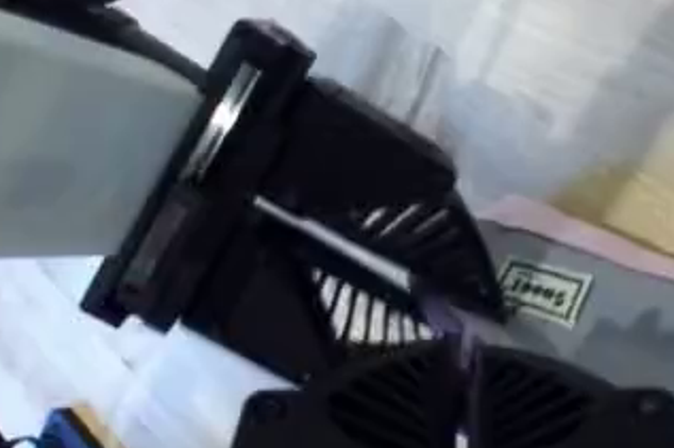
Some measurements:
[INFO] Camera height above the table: 32.2 centimeters
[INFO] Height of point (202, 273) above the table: 15.9 centimeters
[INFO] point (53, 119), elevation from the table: 21.4 centimeters
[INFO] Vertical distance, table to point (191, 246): 16.3 centimeters
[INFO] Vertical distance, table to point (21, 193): 21.5 centimeters
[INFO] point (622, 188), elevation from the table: 0.0 centimeters
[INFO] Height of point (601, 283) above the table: 5.3 centimeters
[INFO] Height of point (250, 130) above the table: 15.9 centimeters
